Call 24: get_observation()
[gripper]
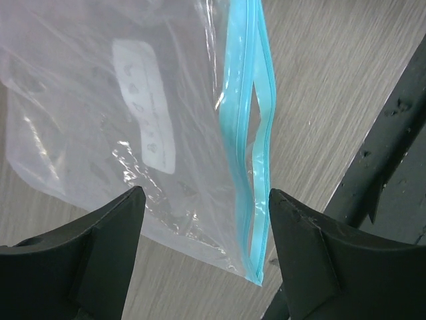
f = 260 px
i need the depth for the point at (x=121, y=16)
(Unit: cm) 26.6
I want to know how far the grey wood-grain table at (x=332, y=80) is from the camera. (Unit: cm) 25.5
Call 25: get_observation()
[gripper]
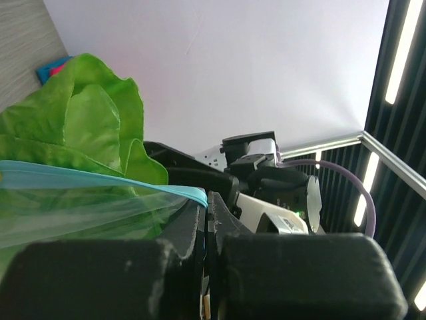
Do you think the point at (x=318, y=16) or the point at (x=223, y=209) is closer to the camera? point at (x=223, y=209)
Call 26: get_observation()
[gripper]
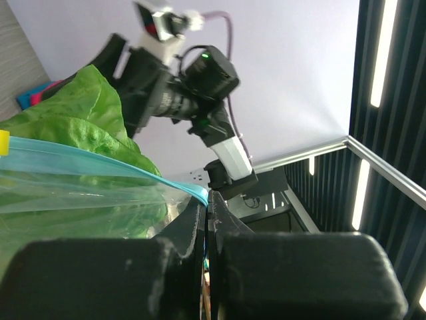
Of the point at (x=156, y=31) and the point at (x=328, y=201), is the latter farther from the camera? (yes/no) yes
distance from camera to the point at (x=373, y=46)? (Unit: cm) 229.8
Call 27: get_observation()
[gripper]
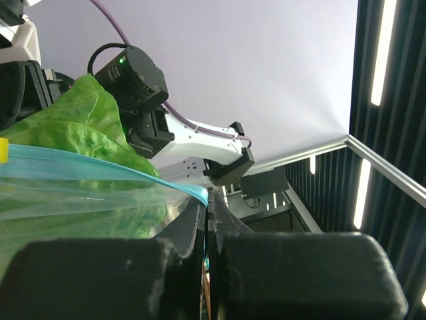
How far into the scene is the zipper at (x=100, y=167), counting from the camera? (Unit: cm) 12.7
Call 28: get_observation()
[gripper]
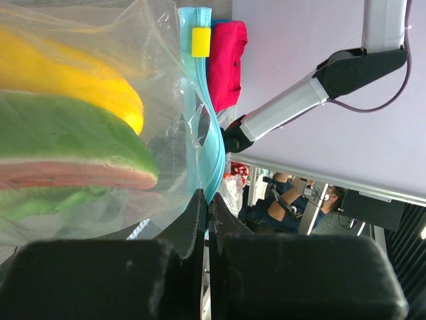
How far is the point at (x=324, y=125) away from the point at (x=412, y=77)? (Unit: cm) 25.5
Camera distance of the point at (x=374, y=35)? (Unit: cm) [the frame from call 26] 225.3
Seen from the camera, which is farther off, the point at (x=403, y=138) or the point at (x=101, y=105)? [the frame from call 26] point at (x=403, y=138)
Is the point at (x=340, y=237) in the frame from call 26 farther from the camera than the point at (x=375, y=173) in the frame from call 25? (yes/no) no
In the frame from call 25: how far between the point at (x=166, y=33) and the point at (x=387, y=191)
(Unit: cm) 290.6
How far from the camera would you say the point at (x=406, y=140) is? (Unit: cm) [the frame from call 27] 221.8
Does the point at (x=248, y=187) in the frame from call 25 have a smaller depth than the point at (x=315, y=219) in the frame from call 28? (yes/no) yes
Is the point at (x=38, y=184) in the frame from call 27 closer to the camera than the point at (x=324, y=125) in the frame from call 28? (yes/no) yes
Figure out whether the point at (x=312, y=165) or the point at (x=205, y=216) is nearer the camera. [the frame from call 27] point at (x=205, y=216)
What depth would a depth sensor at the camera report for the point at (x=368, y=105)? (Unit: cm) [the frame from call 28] 76.3
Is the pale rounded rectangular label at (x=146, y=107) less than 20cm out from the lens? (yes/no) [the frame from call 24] no
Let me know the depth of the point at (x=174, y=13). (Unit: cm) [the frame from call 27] 69.7
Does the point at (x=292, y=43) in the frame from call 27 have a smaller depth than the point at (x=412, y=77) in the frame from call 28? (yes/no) no
